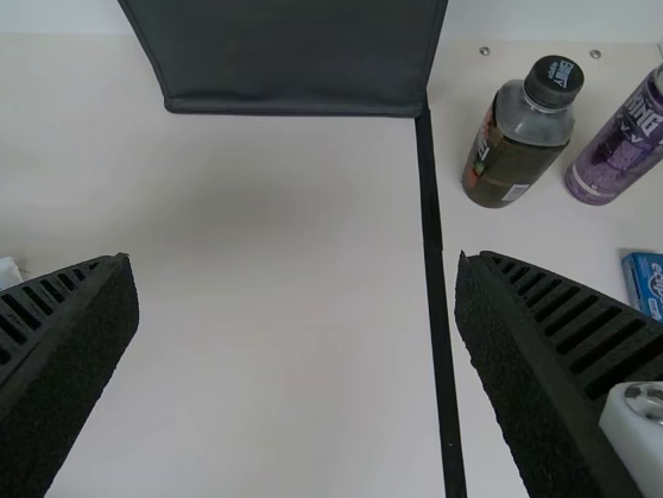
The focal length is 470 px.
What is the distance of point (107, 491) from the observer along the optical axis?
0.385 m

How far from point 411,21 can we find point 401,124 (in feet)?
0.423

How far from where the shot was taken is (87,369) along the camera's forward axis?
9.0cm

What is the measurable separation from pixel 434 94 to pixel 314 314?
302 mm

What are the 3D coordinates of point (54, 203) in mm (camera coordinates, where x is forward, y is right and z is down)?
(487, -293, -48)

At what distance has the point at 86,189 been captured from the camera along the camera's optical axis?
493 mm

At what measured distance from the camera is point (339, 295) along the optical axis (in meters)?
0.453

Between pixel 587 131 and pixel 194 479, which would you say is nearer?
pixel 194 479

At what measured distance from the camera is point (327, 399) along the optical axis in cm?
41.6

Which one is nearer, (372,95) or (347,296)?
(347,296)

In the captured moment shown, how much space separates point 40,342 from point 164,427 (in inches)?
14.40

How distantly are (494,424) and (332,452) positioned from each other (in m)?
0.144

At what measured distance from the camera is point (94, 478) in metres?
0.389

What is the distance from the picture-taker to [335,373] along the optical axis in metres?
0.424

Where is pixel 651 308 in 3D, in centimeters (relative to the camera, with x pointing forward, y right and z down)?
(43.2, 29.8, 5.5)

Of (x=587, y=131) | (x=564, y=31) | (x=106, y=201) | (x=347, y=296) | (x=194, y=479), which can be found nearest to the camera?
(x=194, y=479)

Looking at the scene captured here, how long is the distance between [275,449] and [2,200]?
1.260ft

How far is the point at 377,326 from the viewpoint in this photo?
0.442m

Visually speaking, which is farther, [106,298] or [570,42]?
[570,42]

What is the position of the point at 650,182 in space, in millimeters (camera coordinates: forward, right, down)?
(509, 352, -73)

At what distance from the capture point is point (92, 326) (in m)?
0.091

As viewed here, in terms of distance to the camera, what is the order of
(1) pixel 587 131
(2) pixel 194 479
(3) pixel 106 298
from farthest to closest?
(1) pixel 587 131, (2) pixel 194 479, (3) pixel 106 298

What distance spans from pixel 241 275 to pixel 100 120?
25.8cm
